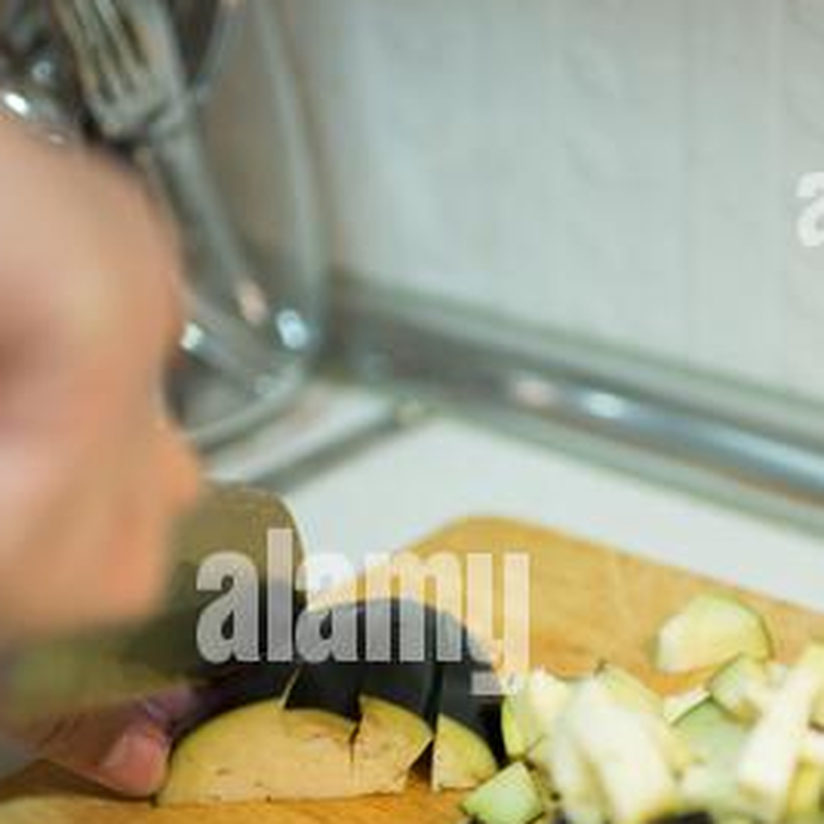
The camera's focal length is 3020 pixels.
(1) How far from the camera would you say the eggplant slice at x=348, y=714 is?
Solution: Roughly 0.817 m
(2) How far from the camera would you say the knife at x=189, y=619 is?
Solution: Roughly 0.801 m
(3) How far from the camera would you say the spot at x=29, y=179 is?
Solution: Roughly 0.565 m
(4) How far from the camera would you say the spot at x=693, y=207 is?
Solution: Roughly 0.983 m
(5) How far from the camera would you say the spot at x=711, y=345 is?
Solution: Roughly 1.007 m
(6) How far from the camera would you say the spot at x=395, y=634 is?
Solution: Roughly 0.817 m
